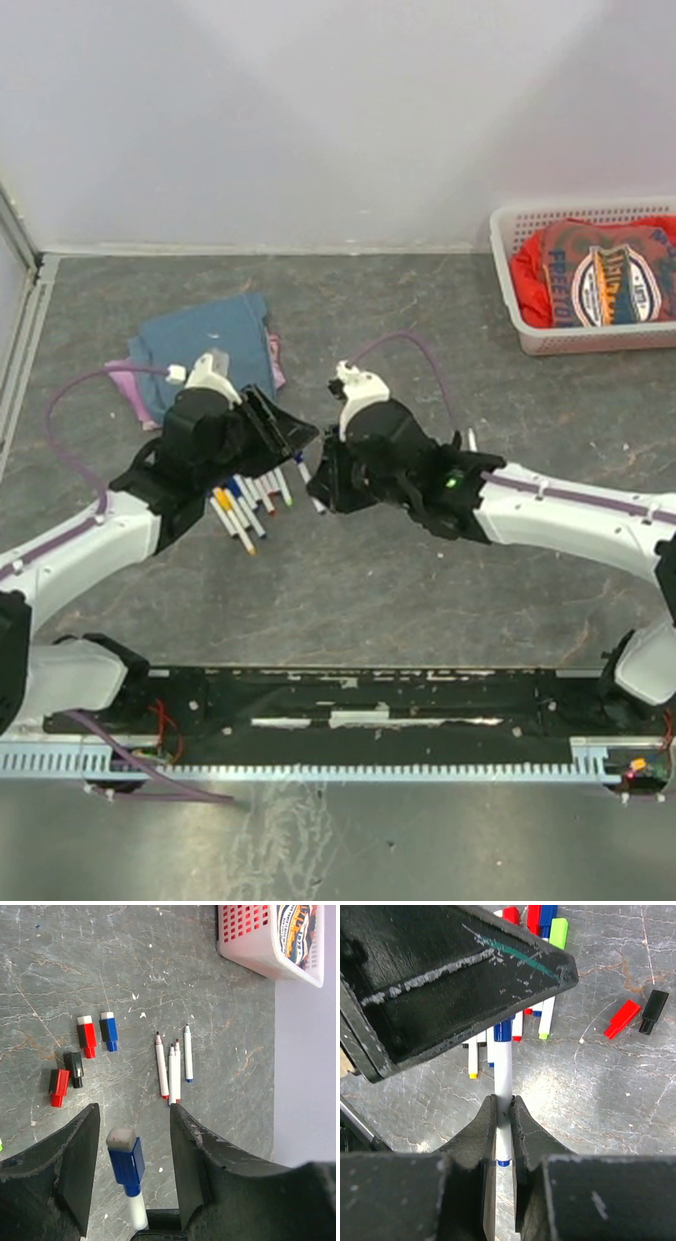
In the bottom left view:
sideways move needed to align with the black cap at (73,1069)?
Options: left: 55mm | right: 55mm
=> left: 55mm
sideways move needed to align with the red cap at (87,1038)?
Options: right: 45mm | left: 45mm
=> left: 45mm
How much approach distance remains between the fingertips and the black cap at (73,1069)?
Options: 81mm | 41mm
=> 81mm
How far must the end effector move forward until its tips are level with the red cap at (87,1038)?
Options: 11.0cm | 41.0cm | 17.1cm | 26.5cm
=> 11.0cm
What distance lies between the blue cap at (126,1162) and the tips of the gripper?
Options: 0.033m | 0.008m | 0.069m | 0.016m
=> 0.033m
